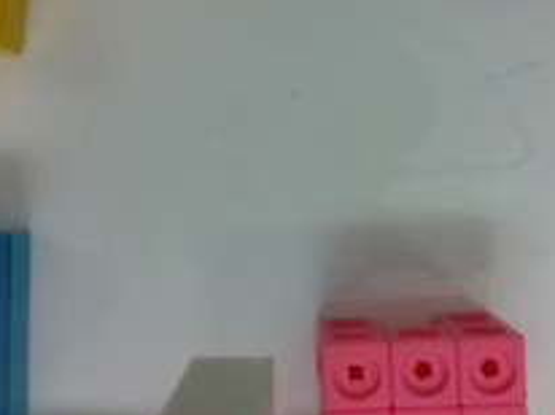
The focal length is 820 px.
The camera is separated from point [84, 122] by 27.8 cm.
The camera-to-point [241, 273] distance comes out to 27.9 cm.
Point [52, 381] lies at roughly 28.0 cm from the camera.
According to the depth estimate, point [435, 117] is 27.6 cm from the camera.
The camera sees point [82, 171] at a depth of 27.8 cm.
